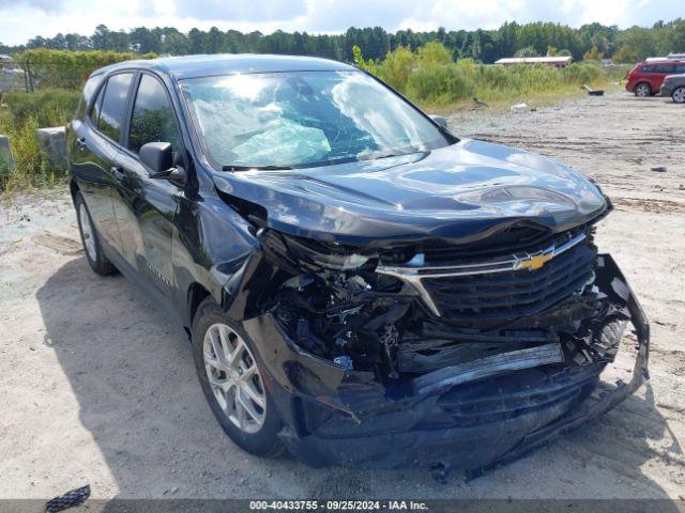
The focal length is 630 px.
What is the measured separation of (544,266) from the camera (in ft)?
8.81

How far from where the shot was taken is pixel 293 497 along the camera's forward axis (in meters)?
2.82

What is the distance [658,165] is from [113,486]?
33.3ft

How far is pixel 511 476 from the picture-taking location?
2900mm

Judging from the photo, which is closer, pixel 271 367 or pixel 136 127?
pixel 271 367

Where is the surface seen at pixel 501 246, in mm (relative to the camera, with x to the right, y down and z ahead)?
(654, -42, 2582)

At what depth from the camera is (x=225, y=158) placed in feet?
11.1

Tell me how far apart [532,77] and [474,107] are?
10008 mm

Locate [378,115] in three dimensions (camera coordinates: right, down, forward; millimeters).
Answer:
(235, -921, 4105)

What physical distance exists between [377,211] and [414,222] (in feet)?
0.59

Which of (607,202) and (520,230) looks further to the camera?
(607,202)

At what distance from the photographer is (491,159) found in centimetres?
351

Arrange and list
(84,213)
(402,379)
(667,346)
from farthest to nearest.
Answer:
(84,213) → (667,346) → (402,379)

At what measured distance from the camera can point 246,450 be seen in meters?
3.06

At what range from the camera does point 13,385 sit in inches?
154

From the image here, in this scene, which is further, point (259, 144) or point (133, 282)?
point (133, 282)

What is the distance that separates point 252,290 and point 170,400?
53.8 inches

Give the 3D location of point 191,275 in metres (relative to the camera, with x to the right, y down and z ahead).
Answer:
(-0.78, 0.10, 3.21)

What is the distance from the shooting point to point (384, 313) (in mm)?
2529

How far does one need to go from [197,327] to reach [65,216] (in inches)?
206

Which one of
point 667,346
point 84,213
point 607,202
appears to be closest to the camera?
point 607,202

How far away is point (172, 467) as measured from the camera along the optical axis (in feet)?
10.1

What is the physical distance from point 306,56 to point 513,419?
130 inches
